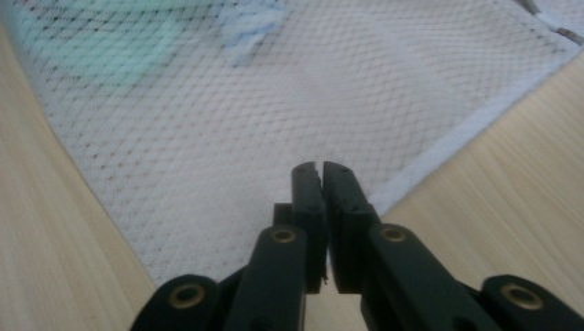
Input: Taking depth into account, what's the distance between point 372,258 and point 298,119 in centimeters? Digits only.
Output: 11.1
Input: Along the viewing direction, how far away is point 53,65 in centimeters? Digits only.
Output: 16.4
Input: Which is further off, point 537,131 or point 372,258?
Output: point 537,131
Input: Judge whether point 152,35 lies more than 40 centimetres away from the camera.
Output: no
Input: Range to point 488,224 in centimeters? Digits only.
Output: 15.4
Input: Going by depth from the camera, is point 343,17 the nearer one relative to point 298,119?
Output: no
